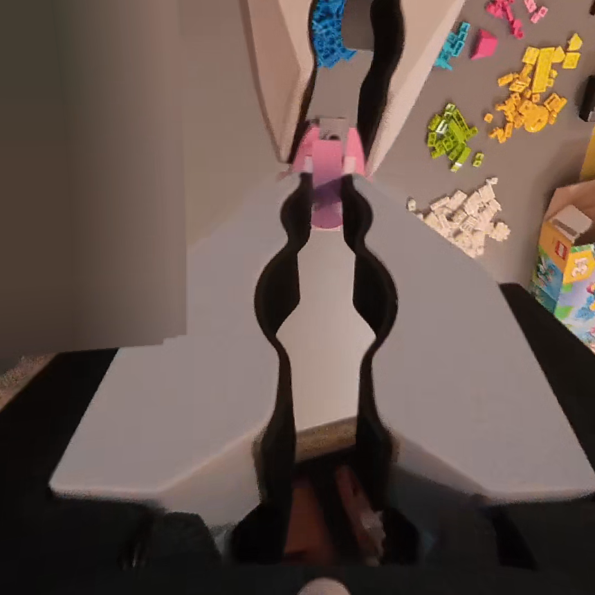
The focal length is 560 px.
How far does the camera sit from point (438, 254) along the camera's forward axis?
10.1 cm

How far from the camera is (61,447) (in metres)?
0.074

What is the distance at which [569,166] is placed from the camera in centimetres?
65.3

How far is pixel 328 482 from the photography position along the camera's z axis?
2.076 m

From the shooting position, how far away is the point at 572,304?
0.730 metres

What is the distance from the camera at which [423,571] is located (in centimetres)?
5.6

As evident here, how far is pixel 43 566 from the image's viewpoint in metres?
0.063

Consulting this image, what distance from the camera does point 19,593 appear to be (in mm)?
61
